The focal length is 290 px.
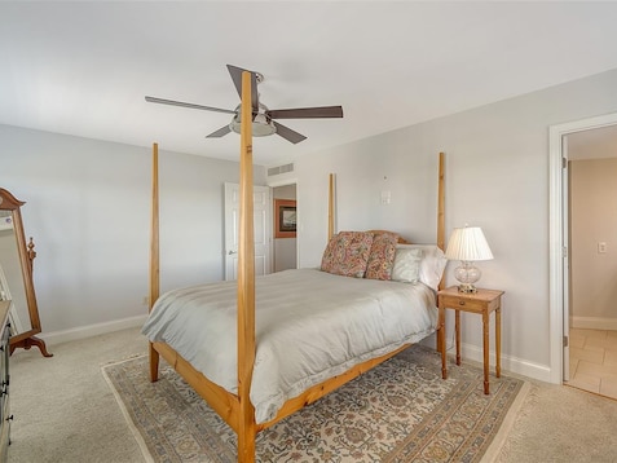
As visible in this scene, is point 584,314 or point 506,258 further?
point 584,314

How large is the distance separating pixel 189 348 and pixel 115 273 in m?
2.83

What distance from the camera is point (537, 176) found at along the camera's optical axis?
227 cm

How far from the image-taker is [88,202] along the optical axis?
3.98 m

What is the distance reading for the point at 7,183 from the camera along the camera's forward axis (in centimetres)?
359

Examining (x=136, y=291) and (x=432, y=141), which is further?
(x=136, y=291)

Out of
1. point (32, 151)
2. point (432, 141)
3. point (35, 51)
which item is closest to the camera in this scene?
point (35, 51)

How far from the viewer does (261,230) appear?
552cm

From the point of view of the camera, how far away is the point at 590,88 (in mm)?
2014

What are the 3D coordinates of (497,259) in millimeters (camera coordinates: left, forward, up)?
(-1784, 2533, -261)

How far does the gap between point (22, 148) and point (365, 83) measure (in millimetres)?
3853

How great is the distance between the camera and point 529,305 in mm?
2341

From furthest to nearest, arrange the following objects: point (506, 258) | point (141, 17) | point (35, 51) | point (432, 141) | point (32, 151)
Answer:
point (32, 151), point (432, 141), point (506, 258), point (35, 51), point (141, 17)

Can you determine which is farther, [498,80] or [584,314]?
[584,314]

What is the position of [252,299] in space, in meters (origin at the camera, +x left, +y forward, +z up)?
(0.26, 1.50, -0.34)

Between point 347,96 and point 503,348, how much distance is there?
2698 millimetres

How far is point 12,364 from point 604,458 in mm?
4850

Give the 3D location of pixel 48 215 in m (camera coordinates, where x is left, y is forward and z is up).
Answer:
(2.96, 3.77, 0.19)

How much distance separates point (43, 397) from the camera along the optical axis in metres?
2.54

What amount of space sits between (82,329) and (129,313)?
50cm

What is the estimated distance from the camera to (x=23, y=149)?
365cm

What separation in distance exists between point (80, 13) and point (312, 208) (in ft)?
10.6

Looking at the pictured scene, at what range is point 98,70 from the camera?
7.56ft
